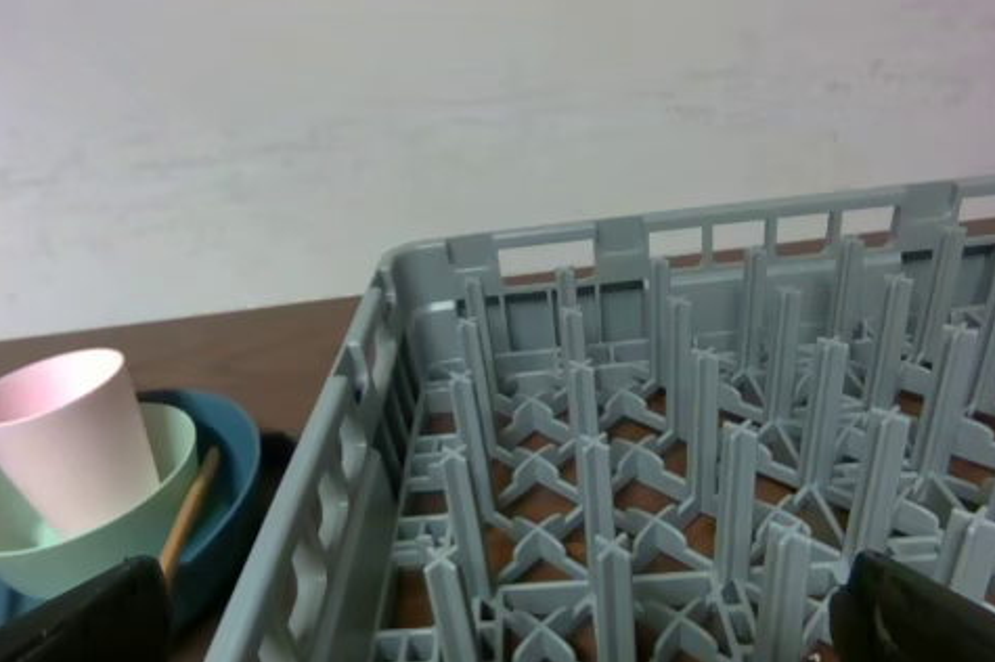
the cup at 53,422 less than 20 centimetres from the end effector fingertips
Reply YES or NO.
NO
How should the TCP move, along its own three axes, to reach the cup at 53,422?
20.5 centimetres left, 8.2 centimetres down and 20.0 centimetres forward
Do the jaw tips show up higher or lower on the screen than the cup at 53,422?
lower
